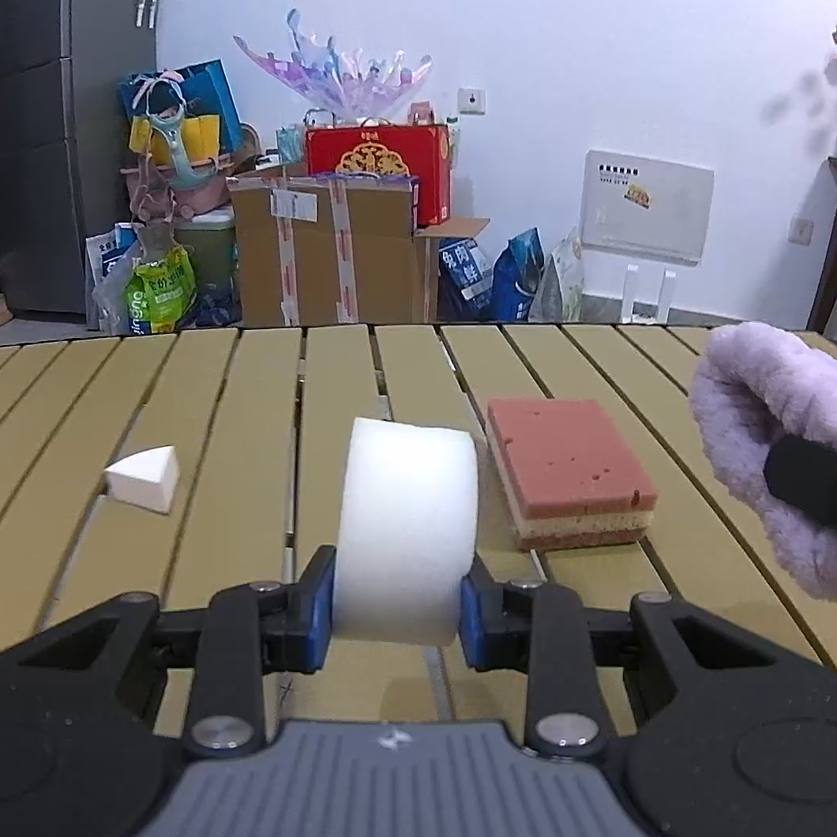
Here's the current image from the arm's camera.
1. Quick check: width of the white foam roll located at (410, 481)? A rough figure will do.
0.03 m.
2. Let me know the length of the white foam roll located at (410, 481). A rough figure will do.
0.05 m.
